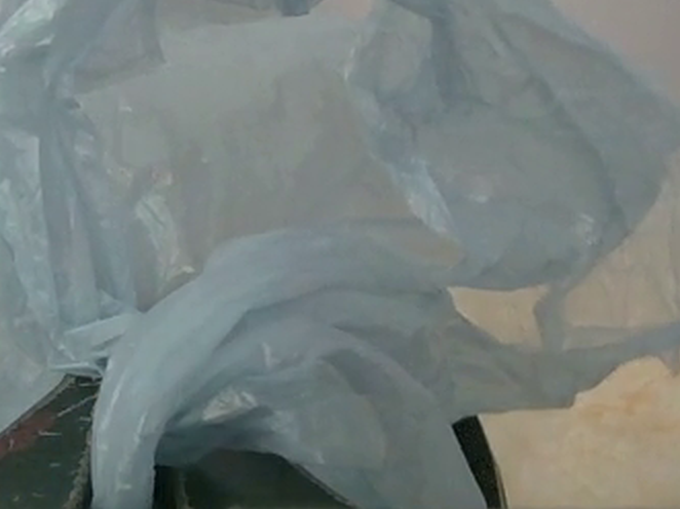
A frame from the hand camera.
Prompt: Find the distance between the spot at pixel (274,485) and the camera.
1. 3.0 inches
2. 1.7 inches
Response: 1

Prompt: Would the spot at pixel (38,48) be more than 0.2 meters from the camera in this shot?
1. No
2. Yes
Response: 1

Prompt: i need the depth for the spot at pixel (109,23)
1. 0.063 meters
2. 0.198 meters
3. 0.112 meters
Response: 3

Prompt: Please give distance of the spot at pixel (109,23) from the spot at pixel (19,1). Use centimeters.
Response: 1.2 centimeters

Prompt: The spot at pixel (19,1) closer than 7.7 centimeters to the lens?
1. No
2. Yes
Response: 1

